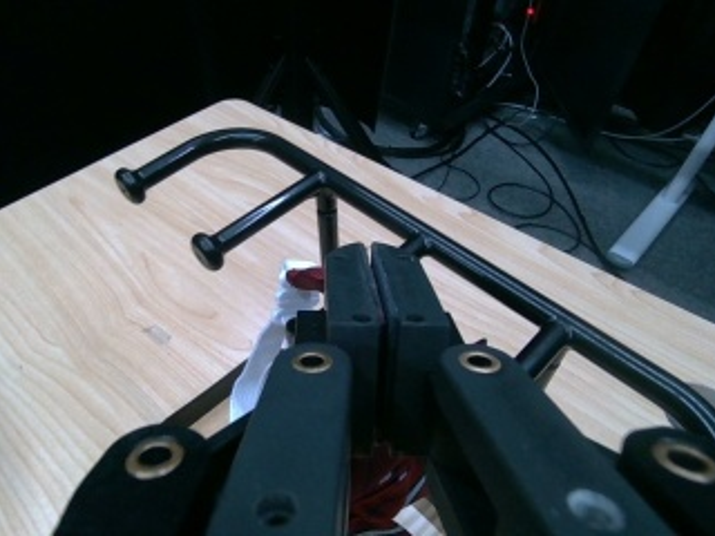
<question>Who's farther from the camera here, the surface at (635,420) or the surface at (510,407)?</question>
<answer>Ranking the surface at (635,420) and the surface at (510,407) by depth, the farther comes out as the surface at (635,420).</answer>
<question>At what distance from the camera does the surface at (287,79) appear?</question>
<answer>From the look of it, the surface at (287,79) is 1.42 m from the camera.</answer>
<question>So how far away from us is the surface at (664,139) in this picture?</question>
<answer>Relative to the camera, the surface at (664,139) sits at a depth of 1.66 m.</answer>
